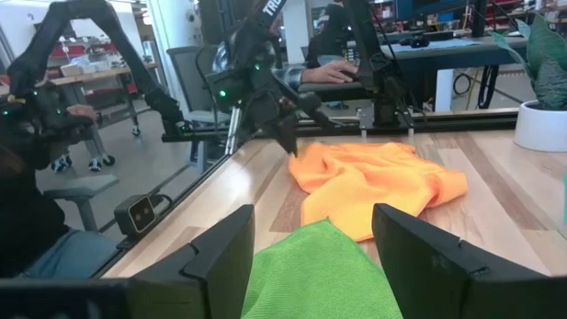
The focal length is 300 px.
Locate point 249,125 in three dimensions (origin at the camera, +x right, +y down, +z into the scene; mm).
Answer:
(-71, -71, 628)

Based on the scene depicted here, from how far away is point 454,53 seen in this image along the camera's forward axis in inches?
37.20

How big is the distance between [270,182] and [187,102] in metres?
1.180

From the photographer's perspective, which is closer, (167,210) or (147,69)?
(167,210)

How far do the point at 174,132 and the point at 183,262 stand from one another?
2.825 ft

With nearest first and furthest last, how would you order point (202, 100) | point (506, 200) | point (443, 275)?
point (443, 275), point (506, 200), point (202, 100)

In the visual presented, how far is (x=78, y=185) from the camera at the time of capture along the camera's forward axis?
819 mm

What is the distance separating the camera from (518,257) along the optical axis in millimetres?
313

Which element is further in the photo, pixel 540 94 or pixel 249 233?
pixel 540 94

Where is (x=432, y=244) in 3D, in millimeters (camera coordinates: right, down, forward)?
(36, 21, 71)

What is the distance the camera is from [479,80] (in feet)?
4.583

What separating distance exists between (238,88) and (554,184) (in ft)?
1.811

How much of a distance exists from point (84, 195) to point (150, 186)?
180.9cm

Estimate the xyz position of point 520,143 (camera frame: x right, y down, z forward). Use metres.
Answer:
(0.456, -0.030, 0.566)

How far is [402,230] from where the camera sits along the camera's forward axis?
8.3 centimetres

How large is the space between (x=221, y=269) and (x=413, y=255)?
0.050m

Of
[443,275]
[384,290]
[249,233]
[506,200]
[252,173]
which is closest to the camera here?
[443,275]

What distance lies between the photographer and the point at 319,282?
315 mm

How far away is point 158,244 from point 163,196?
115mm

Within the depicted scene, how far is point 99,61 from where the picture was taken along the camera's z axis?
115.22 inches

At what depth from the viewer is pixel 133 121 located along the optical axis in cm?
375.2

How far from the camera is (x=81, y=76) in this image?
2563 millimetres

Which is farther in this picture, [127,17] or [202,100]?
[127,17]
